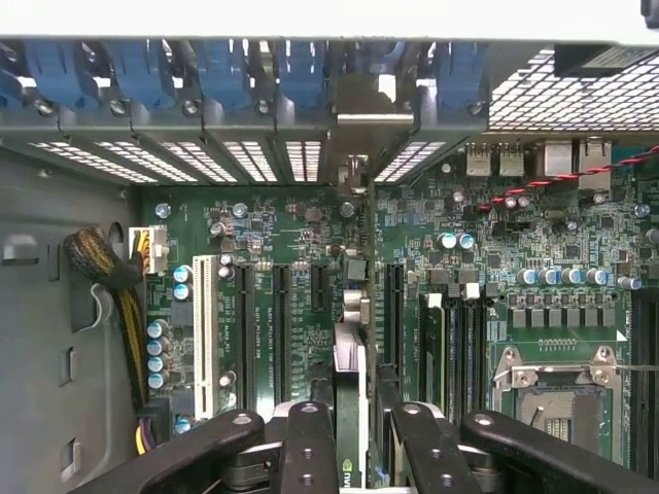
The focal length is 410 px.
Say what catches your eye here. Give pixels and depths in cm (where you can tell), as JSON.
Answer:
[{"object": "gpu", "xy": [349, 339]}, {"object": "green board", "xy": [288, 237], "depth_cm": 22.3}]

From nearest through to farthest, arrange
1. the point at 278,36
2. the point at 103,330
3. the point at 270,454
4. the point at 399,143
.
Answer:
the point at 278,36 < the point at 270,454 < the point at 399,143 < the point at 103,330

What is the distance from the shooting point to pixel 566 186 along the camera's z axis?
0.682 ft

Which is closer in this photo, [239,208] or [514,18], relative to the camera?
[514,18]

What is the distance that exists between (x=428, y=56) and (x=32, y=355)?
16.3cm

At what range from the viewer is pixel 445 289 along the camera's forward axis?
0.700 ft

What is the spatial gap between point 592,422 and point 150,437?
9.46 inches

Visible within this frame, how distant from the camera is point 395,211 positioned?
226 millimetres

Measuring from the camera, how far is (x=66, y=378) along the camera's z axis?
162 millimetres

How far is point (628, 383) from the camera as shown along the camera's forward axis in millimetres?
232

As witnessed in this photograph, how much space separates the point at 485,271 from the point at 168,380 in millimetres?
185

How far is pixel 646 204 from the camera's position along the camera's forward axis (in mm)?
231

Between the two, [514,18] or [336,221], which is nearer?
[514,18]

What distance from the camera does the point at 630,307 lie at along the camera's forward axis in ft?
0.760

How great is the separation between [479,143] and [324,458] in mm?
178

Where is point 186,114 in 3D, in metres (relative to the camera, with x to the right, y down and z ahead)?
(-0.040, -0.039, 0.114)

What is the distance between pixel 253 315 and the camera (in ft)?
0.729

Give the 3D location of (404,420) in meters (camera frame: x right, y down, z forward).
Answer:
(0.019, 0.042, 0.101)
